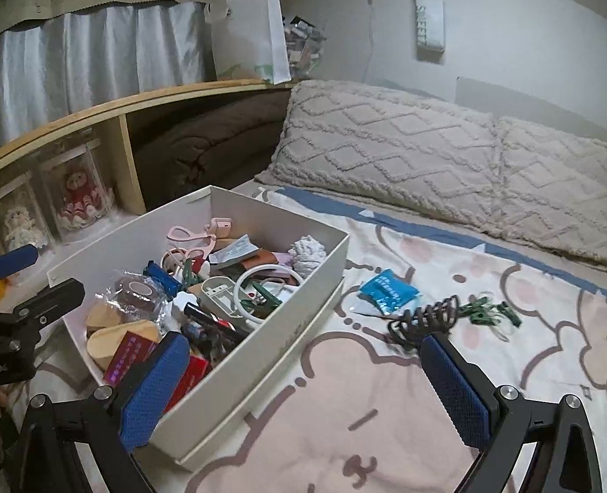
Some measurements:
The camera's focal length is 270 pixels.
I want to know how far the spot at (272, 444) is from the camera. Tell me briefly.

Approximately 21.1 cm.

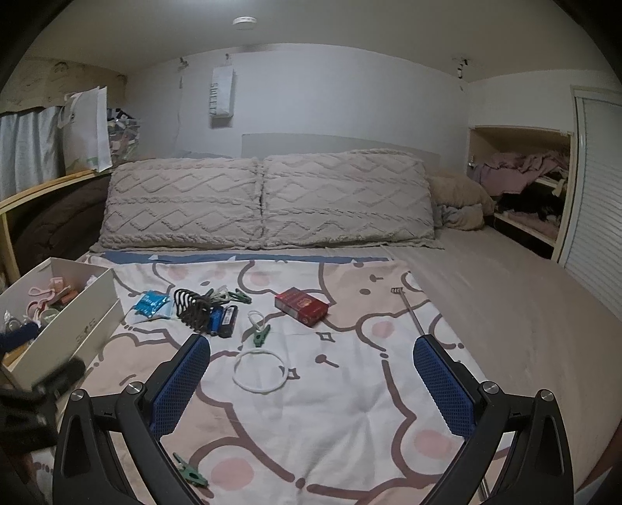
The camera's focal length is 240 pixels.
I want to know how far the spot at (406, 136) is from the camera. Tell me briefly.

Approximately 117.1 cm.

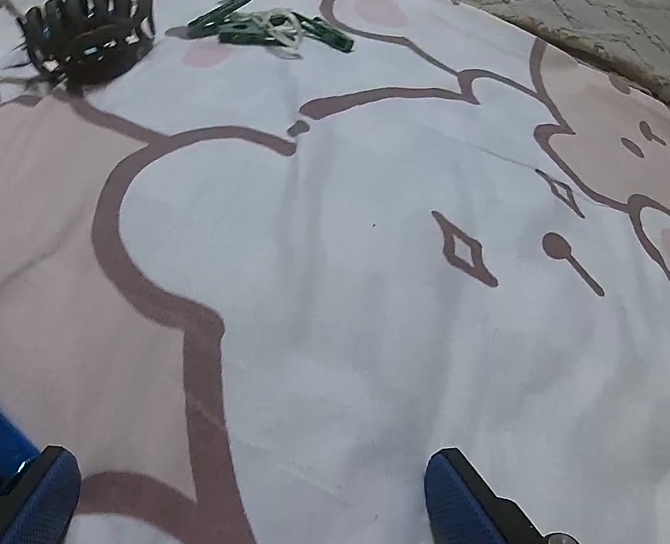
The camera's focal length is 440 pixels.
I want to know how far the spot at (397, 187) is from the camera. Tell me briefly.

Approximately 18.1 cm.

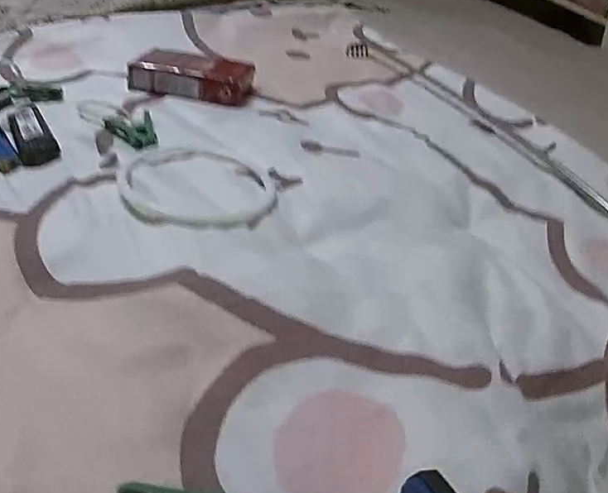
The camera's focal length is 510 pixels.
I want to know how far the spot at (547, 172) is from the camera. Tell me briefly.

Approximately 35.5 cm.

